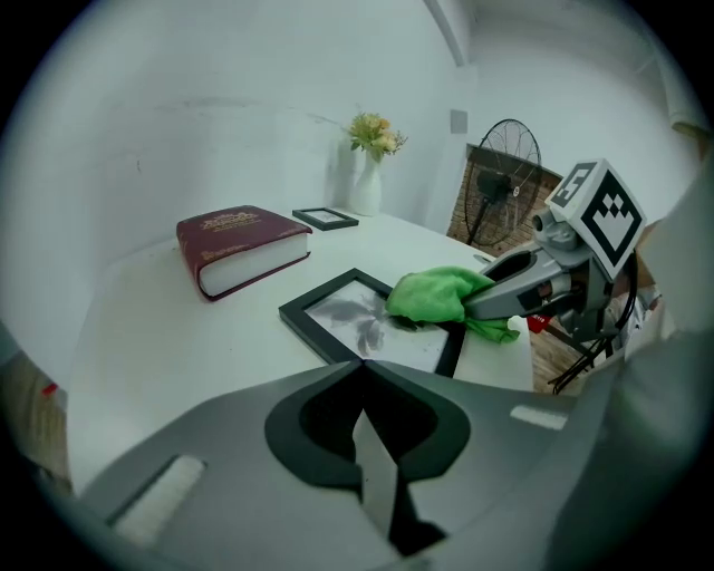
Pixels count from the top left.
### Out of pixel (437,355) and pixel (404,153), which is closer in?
Pixel (437,355).

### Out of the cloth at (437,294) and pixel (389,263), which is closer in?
The cloth at (437,294).

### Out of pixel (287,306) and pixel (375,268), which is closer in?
Pixel (287,306).

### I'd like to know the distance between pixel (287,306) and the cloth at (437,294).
~5.5 in.

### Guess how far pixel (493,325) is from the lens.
~5.9 in.

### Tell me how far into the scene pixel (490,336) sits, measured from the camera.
~6.1 in.

